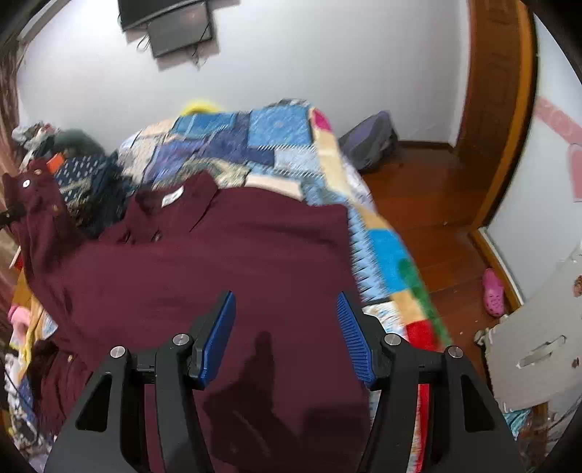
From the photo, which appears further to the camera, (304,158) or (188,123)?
(188,123)

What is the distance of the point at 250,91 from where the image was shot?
1.210m

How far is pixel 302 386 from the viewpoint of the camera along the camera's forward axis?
0.454 ft

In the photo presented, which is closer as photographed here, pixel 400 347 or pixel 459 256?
pixel 400 347

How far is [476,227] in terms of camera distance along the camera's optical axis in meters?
0.843

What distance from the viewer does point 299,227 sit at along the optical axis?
273mm

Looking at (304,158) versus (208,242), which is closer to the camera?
(208,242)

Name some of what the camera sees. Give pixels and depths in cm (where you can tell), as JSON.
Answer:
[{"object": "grey bag", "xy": [371, 141], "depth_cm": 122.9}, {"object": "wooden floor", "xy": [436, 218], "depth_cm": 103.6}, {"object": "large maroon shirt", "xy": [225, 269], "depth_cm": 22.6}, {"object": "pink shoe", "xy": [493, 293]}, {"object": "patchwork bedspread", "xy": [254, 145], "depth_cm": 63.6}]

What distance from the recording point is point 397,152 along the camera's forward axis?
139.4 centimetres

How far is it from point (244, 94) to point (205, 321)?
1.525 m

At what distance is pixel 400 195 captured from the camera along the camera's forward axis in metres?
1.194

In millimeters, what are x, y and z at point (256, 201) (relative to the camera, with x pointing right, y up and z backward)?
(-37, 55, -303)

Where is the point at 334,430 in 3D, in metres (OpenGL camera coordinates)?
(0.036, -0.134, -0.113)

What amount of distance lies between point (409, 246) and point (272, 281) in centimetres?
95.6

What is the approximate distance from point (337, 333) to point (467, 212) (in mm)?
1419

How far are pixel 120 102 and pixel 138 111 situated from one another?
0.572 ft

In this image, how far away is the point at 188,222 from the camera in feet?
1.072

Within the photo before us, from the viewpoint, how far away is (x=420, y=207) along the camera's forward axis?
3.639 feet
